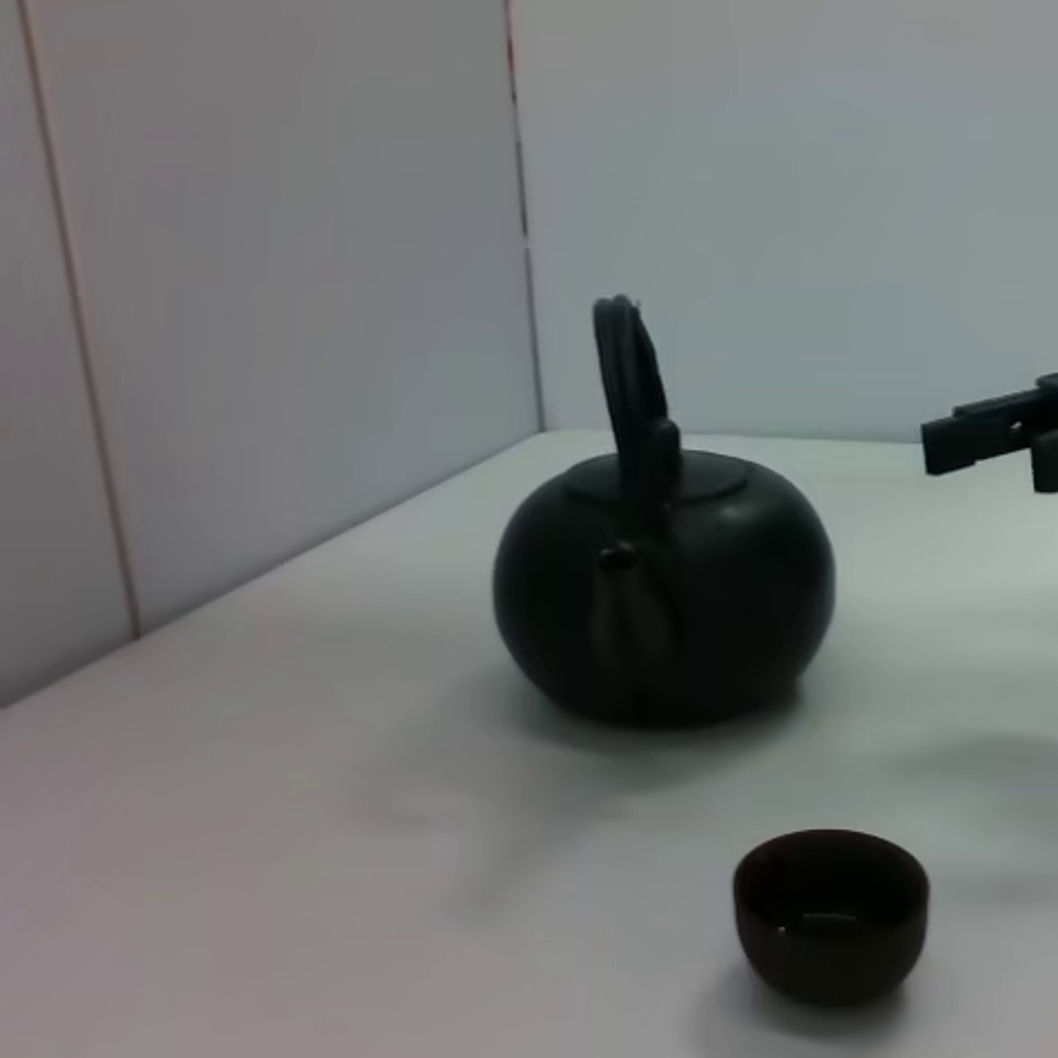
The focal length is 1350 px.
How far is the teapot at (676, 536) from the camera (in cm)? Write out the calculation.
Real size ≈ 11.7 cm
Edges: (545, 484), (831, 599)
Apparent size = √((831 − 545)² + (599 − 484)²) = 308 px
Distance = focal length × real size / apparent size = 1350 × 11.7 / 308 = 51.3 cm
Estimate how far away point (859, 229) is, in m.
0.861
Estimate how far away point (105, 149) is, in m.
0.587
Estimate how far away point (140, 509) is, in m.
0.620
